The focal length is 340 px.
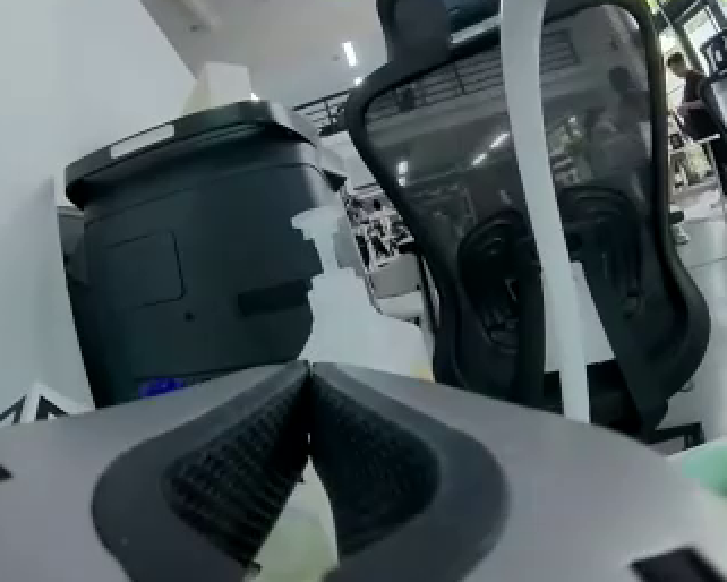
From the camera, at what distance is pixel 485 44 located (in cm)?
38.8

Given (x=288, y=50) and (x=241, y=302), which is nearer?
(x=241, y=302)

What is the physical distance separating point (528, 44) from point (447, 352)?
61.7cm

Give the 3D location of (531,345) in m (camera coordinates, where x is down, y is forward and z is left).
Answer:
(0.091, 0.530, -0.257)

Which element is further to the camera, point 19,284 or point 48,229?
point 48,229

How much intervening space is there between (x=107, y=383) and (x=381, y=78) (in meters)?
0.763

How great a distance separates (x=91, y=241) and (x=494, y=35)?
0.789 m

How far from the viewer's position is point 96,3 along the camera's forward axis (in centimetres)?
129.5

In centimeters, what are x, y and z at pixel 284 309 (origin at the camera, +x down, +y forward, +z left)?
(3.2, 54.9, 12.5)

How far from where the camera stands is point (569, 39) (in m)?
0.367

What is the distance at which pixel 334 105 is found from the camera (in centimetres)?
566.2

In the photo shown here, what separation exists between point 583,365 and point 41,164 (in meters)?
0.787

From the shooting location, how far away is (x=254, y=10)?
4609 mm

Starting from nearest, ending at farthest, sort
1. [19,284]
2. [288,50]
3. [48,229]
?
[19,284] < [48,229] < [288,50]

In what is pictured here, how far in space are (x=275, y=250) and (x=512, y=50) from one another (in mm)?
487

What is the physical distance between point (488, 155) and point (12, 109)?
82.7 cm

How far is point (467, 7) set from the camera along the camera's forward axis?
0.356 m

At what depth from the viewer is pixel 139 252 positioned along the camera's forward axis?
536 millimetres

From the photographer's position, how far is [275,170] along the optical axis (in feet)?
1.768

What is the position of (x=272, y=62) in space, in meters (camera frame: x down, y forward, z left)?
(-4.375, 5.447, 1.690)

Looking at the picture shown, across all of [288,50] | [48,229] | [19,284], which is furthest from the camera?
[288,50]

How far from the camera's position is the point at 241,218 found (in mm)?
532

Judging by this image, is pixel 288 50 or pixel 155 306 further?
pixel 288 50
